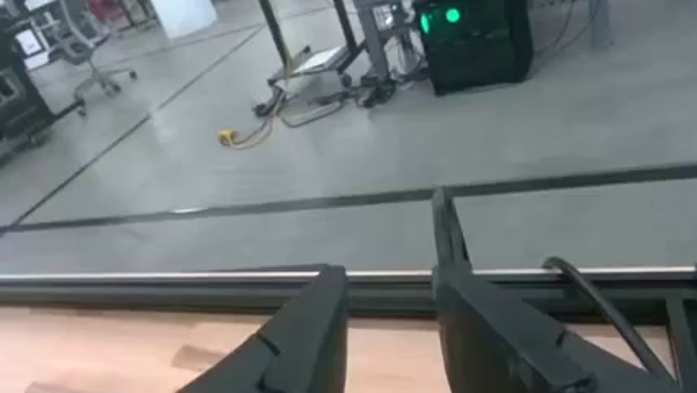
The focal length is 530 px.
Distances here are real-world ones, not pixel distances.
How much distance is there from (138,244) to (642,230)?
6.716 ft

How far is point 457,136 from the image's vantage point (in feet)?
7.574

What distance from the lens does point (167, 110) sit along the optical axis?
413.3 cm

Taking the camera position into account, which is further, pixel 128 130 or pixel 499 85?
pixel 128 130

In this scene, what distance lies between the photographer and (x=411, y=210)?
2013mm

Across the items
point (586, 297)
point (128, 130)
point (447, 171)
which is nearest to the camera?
point (586, 297)

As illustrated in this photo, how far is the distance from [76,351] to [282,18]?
4419 millimetres

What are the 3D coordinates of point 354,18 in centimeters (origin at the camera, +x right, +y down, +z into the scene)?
(3.9, -122.9, 366.5)

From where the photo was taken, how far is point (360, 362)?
31.1 centimetres

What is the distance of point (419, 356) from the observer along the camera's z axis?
0.301 meters

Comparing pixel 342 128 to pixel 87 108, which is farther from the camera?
pixel 87 108

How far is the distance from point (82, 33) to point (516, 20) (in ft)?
14.287

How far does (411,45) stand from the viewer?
10.480ft

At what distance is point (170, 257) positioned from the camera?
7.419 ft

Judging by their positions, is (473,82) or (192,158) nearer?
(473,82)

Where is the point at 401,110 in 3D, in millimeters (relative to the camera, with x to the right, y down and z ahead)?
(276, -448, 2774)

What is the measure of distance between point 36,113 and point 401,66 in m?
3.427

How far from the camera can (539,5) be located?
3.289 m

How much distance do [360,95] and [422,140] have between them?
0.848 meters

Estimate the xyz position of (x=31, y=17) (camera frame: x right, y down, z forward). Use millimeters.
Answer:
(-2870, -1623, 4713)

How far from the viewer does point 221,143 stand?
3.214 meters

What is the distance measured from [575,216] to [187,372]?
1.486 meters

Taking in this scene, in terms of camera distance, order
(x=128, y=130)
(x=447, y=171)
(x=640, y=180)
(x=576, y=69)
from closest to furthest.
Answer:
(x=640, y=180) → (x=447, y=171) → (x=576, y=69) → (x=128, y=130)
